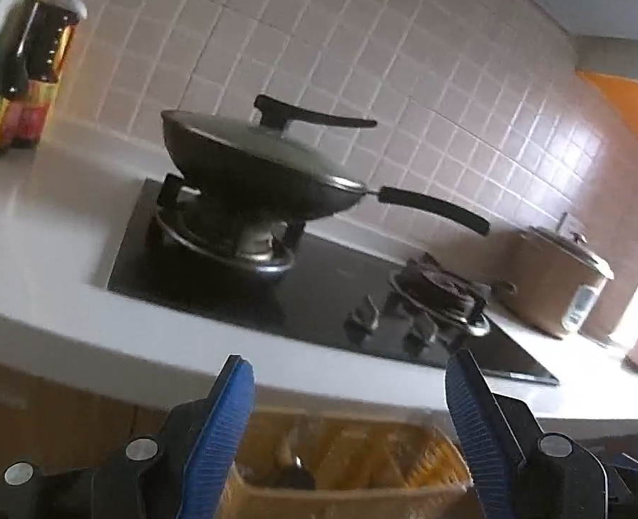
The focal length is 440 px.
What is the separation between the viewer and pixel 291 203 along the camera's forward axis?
538 mm

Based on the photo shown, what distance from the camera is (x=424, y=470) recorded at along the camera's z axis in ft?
1.074

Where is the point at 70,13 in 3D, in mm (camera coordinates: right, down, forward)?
(-415, -396, 553)

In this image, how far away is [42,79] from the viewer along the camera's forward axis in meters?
0.565

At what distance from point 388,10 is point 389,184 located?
0.396 metres

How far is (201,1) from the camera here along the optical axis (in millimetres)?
716

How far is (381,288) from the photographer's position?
0.745 metres

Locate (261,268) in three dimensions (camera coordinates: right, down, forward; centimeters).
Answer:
(-7.8, 1.1, 58.8)

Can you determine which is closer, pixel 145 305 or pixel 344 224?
pixel 145 305

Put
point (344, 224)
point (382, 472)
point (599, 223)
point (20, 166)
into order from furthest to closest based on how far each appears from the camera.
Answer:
point (599, 223) > point (344, 224) > point (20, 166) > point (382, 472)

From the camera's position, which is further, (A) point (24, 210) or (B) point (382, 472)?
(A) point (24, 210)

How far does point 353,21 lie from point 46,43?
596 millimetres

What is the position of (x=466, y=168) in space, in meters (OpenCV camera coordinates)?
(0.364, -0.227, 1.029)

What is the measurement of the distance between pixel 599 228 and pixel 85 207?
1453 millimetres

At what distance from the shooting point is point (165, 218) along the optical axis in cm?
58.9

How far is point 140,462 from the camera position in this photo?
0.075m

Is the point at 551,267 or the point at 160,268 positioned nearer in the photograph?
the point at 160,268

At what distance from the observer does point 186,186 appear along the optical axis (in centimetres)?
62.3

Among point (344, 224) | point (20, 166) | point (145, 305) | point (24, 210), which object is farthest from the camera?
point (344, 224)

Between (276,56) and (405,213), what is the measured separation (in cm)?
47.2

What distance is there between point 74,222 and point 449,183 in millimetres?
847

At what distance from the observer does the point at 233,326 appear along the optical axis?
434mm

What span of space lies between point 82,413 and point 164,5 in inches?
28.26
